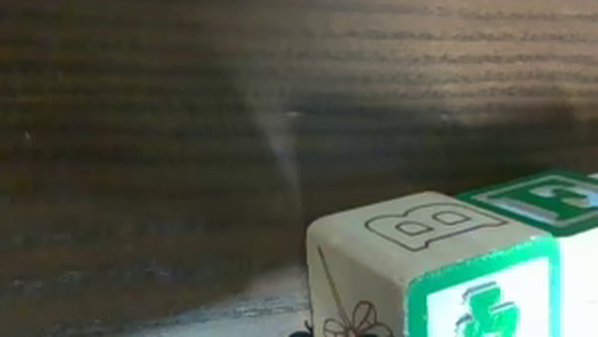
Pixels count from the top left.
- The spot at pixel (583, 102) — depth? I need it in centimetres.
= 14.0
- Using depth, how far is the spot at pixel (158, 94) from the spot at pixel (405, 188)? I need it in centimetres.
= 5.0
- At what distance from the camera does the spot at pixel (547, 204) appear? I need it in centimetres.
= 11.1
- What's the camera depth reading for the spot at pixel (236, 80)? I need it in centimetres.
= 10.5
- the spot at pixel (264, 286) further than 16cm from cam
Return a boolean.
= False
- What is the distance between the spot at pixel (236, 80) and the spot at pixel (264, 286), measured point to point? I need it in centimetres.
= 3.6
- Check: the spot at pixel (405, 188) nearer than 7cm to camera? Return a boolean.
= False
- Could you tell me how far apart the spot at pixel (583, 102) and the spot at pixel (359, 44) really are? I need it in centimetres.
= 5.9
